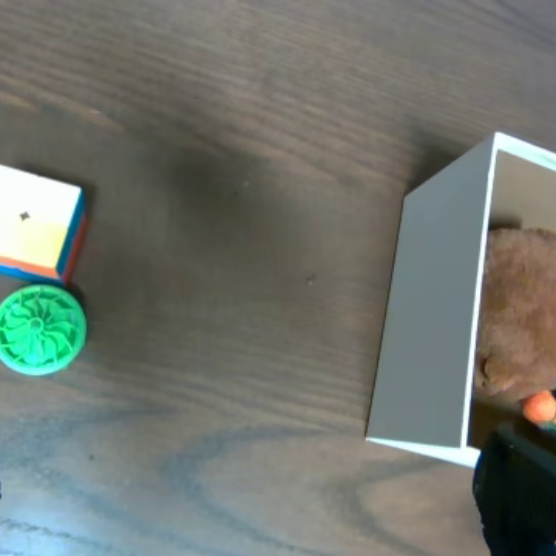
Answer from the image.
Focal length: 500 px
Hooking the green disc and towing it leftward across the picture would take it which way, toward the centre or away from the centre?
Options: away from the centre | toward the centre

away from the centre

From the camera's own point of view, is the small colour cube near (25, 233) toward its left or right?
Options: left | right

left

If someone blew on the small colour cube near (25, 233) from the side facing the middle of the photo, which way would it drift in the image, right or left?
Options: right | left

left

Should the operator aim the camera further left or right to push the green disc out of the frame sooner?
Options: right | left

right

